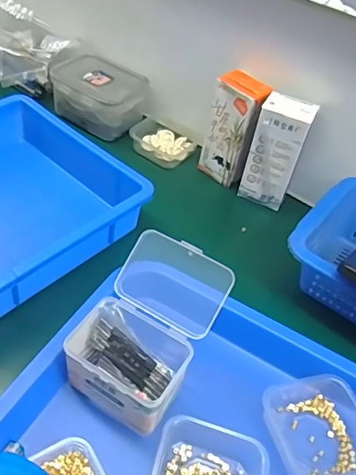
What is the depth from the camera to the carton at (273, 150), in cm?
57.3
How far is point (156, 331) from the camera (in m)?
0.381
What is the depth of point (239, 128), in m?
0.580
